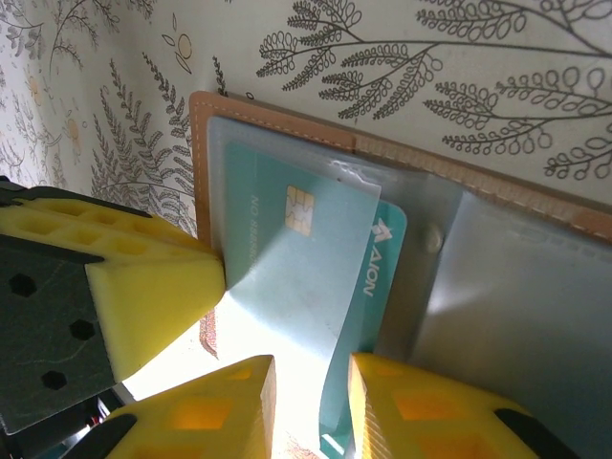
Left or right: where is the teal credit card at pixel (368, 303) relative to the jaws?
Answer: Should be right.
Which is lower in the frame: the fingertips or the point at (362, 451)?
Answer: The point at (362, 451) is lower in the frame.
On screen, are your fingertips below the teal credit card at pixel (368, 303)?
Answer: Yes.
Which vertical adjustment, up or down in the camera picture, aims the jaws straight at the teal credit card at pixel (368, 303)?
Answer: Go up.
